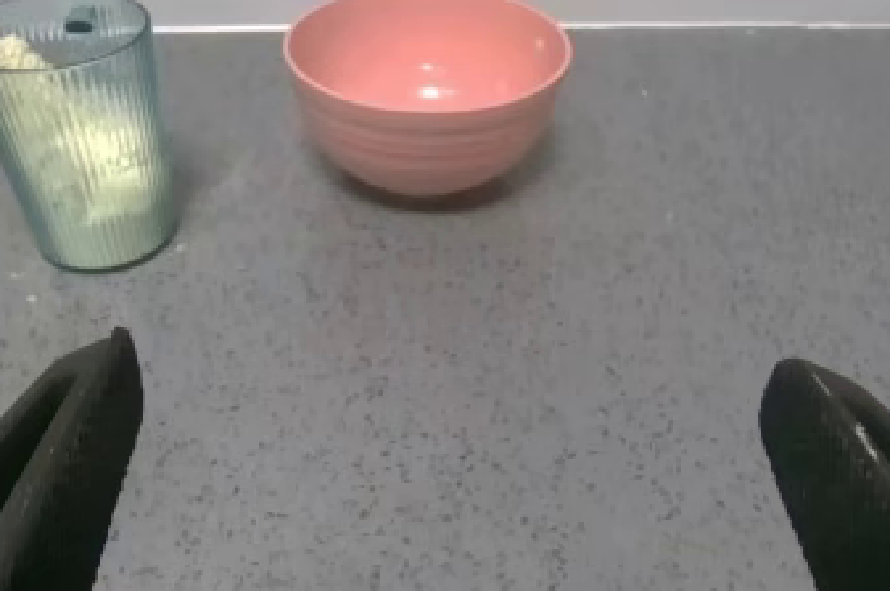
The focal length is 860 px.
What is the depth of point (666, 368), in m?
0.380
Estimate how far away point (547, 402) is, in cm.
36.6
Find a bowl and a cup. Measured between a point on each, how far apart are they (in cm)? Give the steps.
Bowl: at (426, 88), depth ~ 50.7 cm
Cup: at (69, 133), depth ~ 36.7 cm
Gap in the image plane ~ 17.6 cm
Depth gap = 50.7 - 36.7 = 14.0 cm
Distance = sqrt(gap in the image plane**2 + depth gap**2) = sqrt(17.6**2 + 14.0**2) = 22.5 cm
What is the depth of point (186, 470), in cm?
34.0
